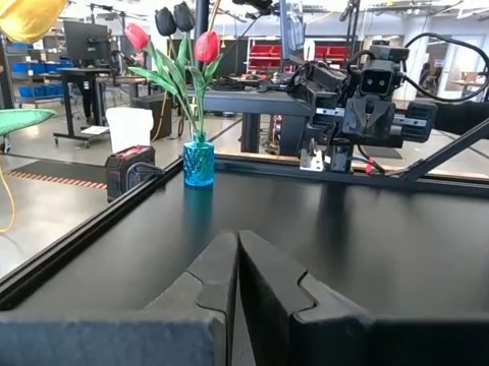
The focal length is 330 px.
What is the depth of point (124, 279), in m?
0.38
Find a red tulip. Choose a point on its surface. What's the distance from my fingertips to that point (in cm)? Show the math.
Where the fingertips would meet: pixel (238, 243), depth: about 11.0 cm
Red tulip: pixel (206, 50), depth: about 48.4 cm
Ahead = object depth - fingertip depth = 48.4 - 11.0 = 37.4 cm
Right of the fingertips: about -1.2 cm
Down from the fingertips: about -21.9 cm
Distance = sqrt(ahead^2 + right^2 + down^2) = sqrt(37.4^2 + (-1.2)^2 + (-21.9)^2) = 43.4 cm
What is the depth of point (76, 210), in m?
2.46
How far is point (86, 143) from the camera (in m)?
4.26
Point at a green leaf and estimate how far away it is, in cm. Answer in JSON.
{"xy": [147, 74], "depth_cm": 61.1}
